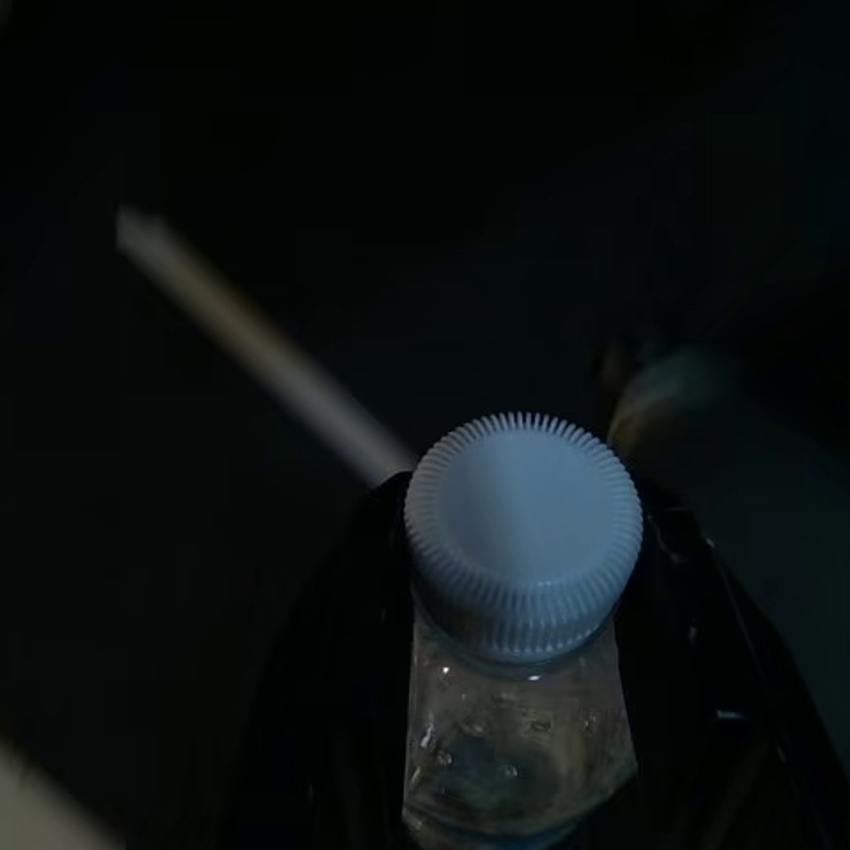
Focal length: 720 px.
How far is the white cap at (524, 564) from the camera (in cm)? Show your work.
True size ≈ 2.9 cm
Endpoints: (524, 415), (524, 661)
Size in the image = 661 - 415 = 246 px
Distance from the camera = focal length * true size / size in the image = 720 * 2.9 / 246 = 8.5 cm
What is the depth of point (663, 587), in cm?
7.7
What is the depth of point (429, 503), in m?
0.082
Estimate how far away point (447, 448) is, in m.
0.087
